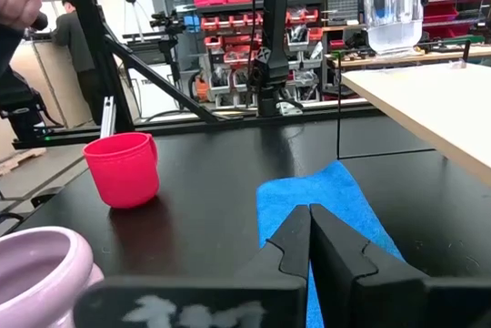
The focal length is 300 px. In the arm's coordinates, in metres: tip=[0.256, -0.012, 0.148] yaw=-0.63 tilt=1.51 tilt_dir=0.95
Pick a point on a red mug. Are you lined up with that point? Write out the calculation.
Red mug: pixel (120, 155)
Spot straight below the gripper: below the picture
Offset right in the picture ≈ -0.225 m
Offset up in the picture ≈ 0.261 m
Picture right, in the arm's axes = (cos(yaw), sin(yaw)) = (cos(-0.63), sin(-0.63)) = (0.808, -0.589)
Picture up, in the arm's axes = (-sin(yaw), cos(yaw)) = (0.589, 0.808)
Move = offset right × picture right + offset up × picture up = -0.225 × (0.808, -0.589) + 0.261 × (0.589, 0.808) = (-0.028, 0.343) m
Goal = tip + move = (0.256, -0.012) + (-0.028, 0.343) = (0.228, 0.331) m
Distance to move = √((-0.028)² + 0.343²) = 0.344 m
Lined up (within 0.02 m)? 0.344 ≥ 0.02, so no
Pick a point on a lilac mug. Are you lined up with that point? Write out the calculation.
Lilac mug: pixel (42, 269)
Spot straight below the gripper: below the picture
Offset right in the picture ≈ -0.191 m
Offset up in the picture ≈ 0.071 m
Picture right, in the arm's axes = (cos(yaw), sin(yaw)) = (cos(-0.63), sin(-0.63)) = (0.808, -0.589)
Picture up, in the arm's axes = (-sin(yaw), cos(yaw)) = (0.589, 0.808)
Move = offset right × picture right + offset up × picture up = -0.191 × (0.808, -0.589) + 0.071 × (0.589, 0.808) = (-0.113, 0.170) m
Goal = tip + move = (0.256, -0.012) + (-0.113, 0.170) = (0.143, 0.158) m
Distance to move = √((-0.113)² + 0.170²) = 0.204 m
Lined up (within 0.02 m)? 0.204 ≥ 0.02, so no
